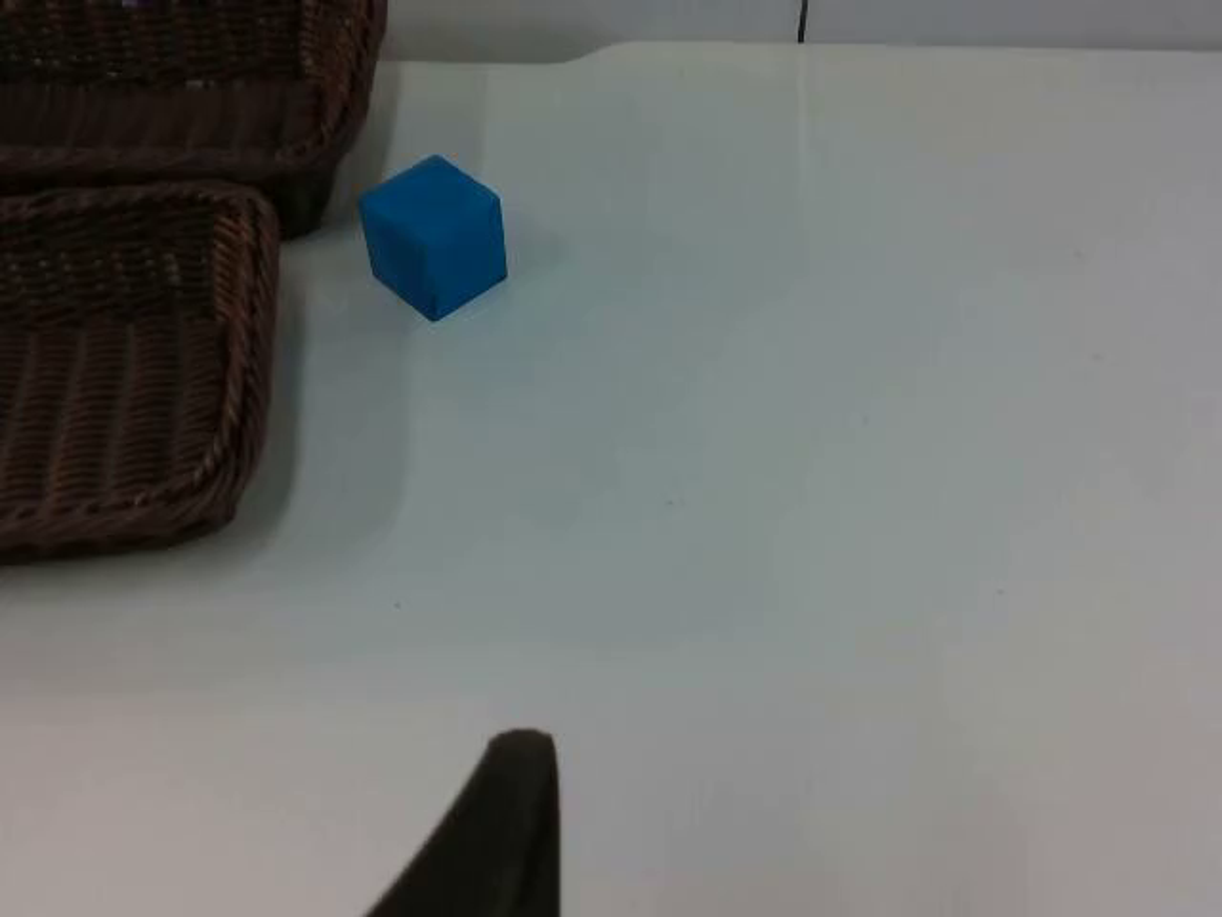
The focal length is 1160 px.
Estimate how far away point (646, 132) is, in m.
0.671
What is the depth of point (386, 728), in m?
0.428
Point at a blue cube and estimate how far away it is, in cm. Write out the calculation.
Pixel: (436, 235)
Edge pixels: (399, 174), (472, 296)
Apparent size = √((472 − 399)² + (296 − 174)²) = 142 px
Real size ≈ 6.7 cm
Distance from the camera = focal length × real size ÷ apparent size = 1160 × 6.7 ÷ 142 = 54.7 cm
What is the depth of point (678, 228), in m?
0.615
